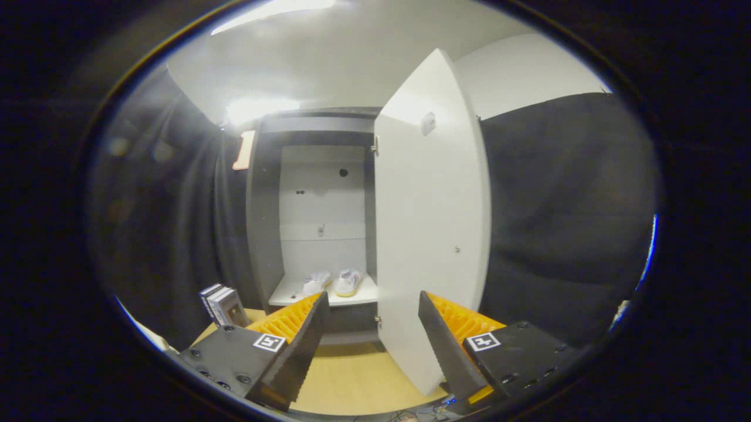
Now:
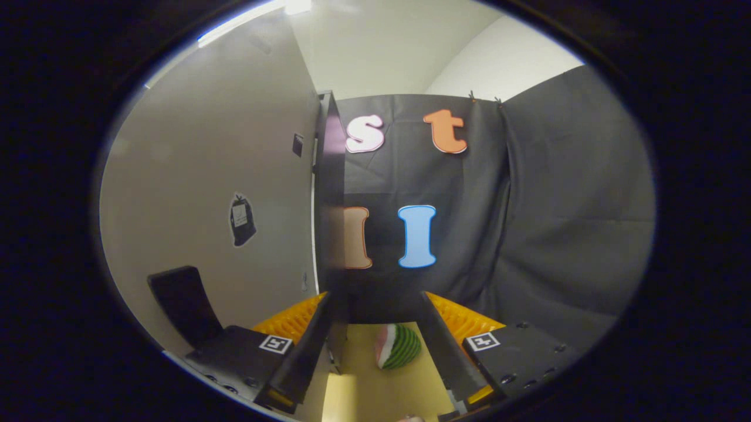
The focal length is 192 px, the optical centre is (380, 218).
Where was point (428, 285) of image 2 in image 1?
hidden
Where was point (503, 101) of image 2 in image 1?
[482, 119]
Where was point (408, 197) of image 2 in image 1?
hidden
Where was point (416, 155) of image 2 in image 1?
hidden
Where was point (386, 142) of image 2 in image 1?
hidden
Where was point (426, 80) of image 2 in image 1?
hidden
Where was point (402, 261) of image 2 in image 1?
hidden
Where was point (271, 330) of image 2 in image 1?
on the gripper
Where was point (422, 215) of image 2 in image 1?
hidden
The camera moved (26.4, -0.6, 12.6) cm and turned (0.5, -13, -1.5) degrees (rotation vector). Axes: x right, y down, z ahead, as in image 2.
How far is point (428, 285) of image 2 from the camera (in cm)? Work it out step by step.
In image 1: hidden, so can't triangulate
Estimated depth ≈ 84.9 cm
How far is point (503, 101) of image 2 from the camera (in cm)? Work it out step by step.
In image 1: (482, 119)
Lens distortion: too large to triangulate
Estimated depth ≈ 70.2 cm
